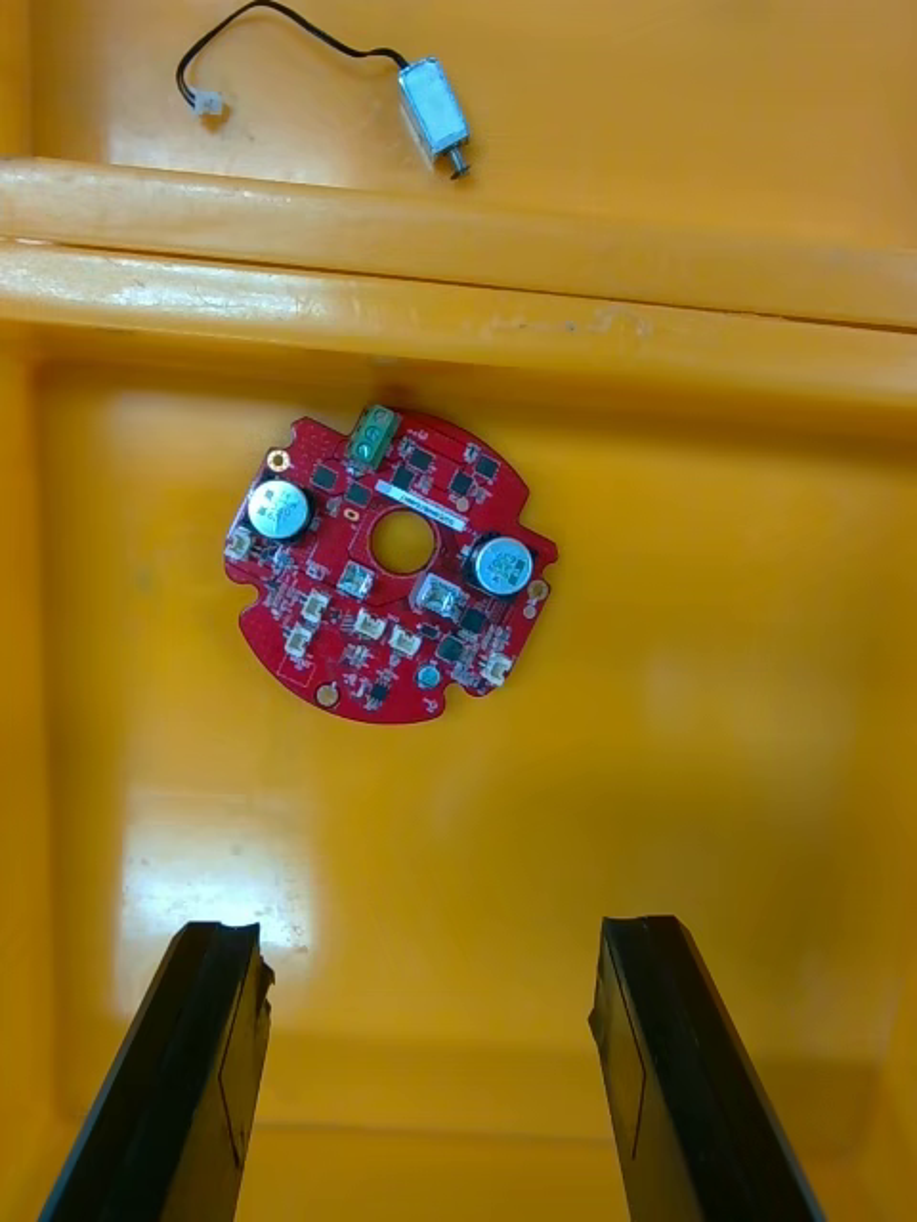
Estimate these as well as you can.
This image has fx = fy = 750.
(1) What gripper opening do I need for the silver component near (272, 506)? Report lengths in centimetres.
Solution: The physical width of the silver component near (272, 506) comes out to 1.6 cm.
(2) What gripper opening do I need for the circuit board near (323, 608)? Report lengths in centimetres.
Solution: The physical width of the circuit board near (323, 608) comes out to 8.9 cm.
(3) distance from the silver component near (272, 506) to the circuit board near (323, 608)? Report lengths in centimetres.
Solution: The Euclidean distance from the silver component near (272, 506) to the circuit board near (323, 608) measures 3.3 cm.
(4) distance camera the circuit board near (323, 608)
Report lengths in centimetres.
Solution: Measured from the camera, the circuit board near (323, 608) is 21.3 cm away.
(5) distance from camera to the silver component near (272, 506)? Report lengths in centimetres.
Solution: Along the camera's viewing axis, the silver component near (272, 506) is 19.8 cm out.
